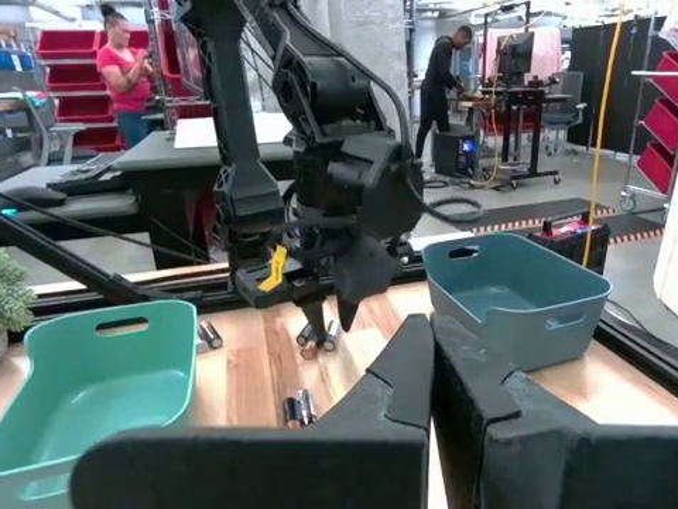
Operator: What's the depth to the spot at (592, 434), in cm?
Robot: 3.4 cm.
Operator: between the spot at (620, 108) and the spot at (26, 431) which is further from camera
Robot: The spot at (620, 108).
Operator: Which is nearer in depth, the spot at (61, 60) or the spot at (400, 396)?
Robot: The spot at (400, 396).
